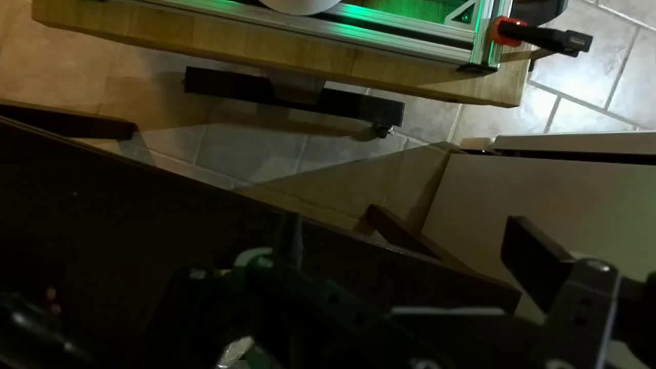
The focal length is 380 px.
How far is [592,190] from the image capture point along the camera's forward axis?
24.25 inches

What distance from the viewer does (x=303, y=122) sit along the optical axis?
1106 mm

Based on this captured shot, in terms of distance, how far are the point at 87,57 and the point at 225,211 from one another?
2.904ft

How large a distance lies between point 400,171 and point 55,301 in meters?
0.893

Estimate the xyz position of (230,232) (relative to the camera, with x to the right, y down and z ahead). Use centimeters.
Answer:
(-12.4, 5.8, 46.4)

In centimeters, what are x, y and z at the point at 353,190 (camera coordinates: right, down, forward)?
(6.9, 1.3, 113.5)

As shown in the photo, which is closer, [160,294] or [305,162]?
[160,294]

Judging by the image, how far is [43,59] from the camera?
1.035 metres

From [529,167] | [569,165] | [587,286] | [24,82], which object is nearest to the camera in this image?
[587,286]

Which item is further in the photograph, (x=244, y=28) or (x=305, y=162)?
(x=305, y=162)

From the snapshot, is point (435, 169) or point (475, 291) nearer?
point (475, 291)

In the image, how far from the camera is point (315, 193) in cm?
112.7

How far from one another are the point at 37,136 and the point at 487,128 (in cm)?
108.5

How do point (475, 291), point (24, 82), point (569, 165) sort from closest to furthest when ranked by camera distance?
1. point (475, 291)
2. point (569, 165)
3. point (24, 82)

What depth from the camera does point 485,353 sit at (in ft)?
0.271

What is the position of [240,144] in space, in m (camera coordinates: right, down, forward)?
(-0.264, -0.120, 1.096)

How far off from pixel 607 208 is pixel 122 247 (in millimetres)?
690

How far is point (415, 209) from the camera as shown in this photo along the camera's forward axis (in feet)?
3.784

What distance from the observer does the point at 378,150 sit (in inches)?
44.48

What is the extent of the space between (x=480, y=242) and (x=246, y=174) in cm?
65.9

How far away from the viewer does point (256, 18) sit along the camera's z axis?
432 millimetres

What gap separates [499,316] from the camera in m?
0.095

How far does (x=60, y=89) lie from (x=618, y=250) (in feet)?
4.297
